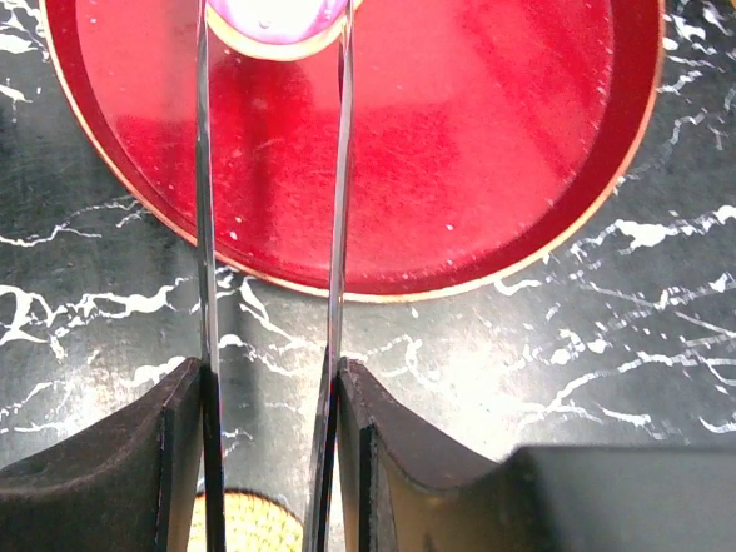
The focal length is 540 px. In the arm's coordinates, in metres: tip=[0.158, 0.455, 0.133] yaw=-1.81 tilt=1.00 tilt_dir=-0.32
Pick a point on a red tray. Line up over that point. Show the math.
Red tray: pixel (502, 103)
Spot straight below the gripper: (251, 370)
Offset right in the picture ≈ 0.130 m
Offset up in the picture ≈ 0.137 m
Picture right, in the arm's axes = (cos(yaw), sin(yaw)) = (cos(-1.81), sin(-1.81)) = (-0.237, -0.972)
Picture up, in the arm's axes = (-sin(yaw), cos(yaw)) = (0.972, -0.237)
Move = offset right · picture right + offset up · picture up = 0.130 · (-0.237, -0.972) + 0.137 · (0.972, -0.237) = (0.102, -0.159) m
Target = tip + move = (0.158, 0.455) + (0.102, -0.159) = (0.260, 0.296) m
Length of the move = √(0.102² + (-0.159)²) = 0.189 m
Lined up already (within 0.02 m)? 0.189 ≥ 0.02, so no
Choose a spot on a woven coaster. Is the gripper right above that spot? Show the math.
Woven coaster: pixel (263, 528)
Spot straight below the gripper: (251, 370)
Offset right in the picture ≈ 0.005 m
Offset up in the picture ≈ -0.072 m
Picture right, in the arm's axes = (cos(yaw), sin(yaw)) = (cos(-1.81), sin(-1.81)) = (-0.237, -0.972)
Picture up, in the arm's axes = (-sin(yaw), cos(yaw)) = (0.972, -0.237)
Move = offset right · picture right + offset up · picture up = 0.005 · (-0.237, -0.972) + (-0.072) · (0.972, -0.237) = (-0.071, 0.012) m
Target = tip + move = (0.158, 0.455) + (-0.071, 0.012) = (0.087, 0.467) m
Length of the move = √((-0.071)² + 0.012²) = 0.072 m
Lined up (within 0.02 m)? 0.072 ≥ 0.02, so no
